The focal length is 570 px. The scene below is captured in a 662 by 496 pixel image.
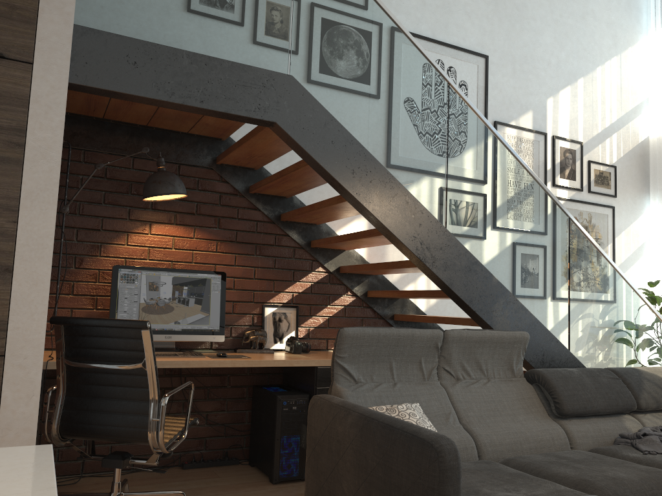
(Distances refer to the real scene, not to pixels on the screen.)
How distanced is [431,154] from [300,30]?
103 centimetres

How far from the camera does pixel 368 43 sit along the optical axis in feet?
10.7

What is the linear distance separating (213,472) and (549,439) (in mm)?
2051

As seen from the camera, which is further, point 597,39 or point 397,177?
point 597,39

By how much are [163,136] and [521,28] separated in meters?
3.61

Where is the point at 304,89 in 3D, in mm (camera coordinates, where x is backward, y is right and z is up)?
(-3007, -137, 832)

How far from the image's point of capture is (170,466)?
12.2 feet

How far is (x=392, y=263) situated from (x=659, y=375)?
1.90 meters

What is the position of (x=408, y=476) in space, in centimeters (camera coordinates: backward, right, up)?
(-203, 27, -81)

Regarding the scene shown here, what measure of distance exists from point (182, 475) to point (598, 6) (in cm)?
595

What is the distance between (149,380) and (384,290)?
236cm

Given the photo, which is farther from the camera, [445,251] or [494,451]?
[445,251]

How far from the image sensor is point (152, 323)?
3.56 meters

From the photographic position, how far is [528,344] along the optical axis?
11.8ft

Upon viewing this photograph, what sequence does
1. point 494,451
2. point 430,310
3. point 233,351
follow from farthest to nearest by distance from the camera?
point 430,310, point 233,351, point 494,451

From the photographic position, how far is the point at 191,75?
2.74 meters

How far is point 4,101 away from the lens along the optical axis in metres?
2.23

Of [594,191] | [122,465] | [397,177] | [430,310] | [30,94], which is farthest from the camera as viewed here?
[594,191]

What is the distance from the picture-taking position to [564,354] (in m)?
3.73

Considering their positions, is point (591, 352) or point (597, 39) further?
point (597, 39)

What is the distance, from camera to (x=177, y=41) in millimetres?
2761

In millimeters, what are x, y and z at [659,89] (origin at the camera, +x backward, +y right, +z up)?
(-6024, 3454, 1668)

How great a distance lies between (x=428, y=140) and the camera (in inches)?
134
